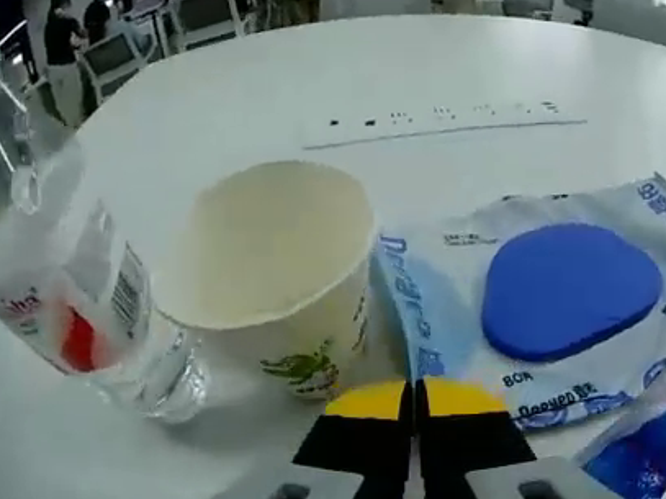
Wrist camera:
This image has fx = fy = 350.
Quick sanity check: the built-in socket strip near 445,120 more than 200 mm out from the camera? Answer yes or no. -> yes
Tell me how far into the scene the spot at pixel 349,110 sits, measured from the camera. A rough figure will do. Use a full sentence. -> The spot at pixel 349,110 appears at a camera distance of 325 mm.
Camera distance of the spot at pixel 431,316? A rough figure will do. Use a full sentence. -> The spot at pixel 431,316 lies at roughly 151 mm from the camera.
